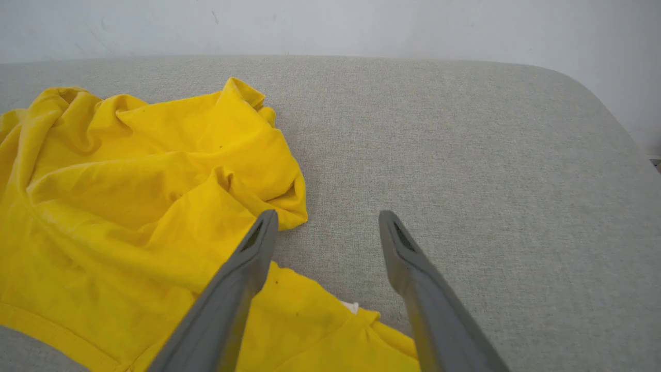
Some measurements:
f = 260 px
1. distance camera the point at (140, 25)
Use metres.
From the lens, the point at (140, 25) is about 0.457 m away.
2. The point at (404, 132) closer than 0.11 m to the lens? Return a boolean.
false
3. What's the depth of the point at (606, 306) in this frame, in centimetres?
The point at (606, 306) has a depth from the camera of 15.2 cm.
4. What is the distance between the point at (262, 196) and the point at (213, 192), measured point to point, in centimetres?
Going straight from the point at (262, 196) to the point at (213, 192) covers 3.6 cm.
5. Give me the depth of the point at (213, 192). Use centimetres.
The depth of the point at (213, 192) is 14.3 cm.
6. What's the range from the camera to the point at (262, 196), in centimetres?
The estimated depth of the point at (262, 196) from the camera is 17.2 cm.
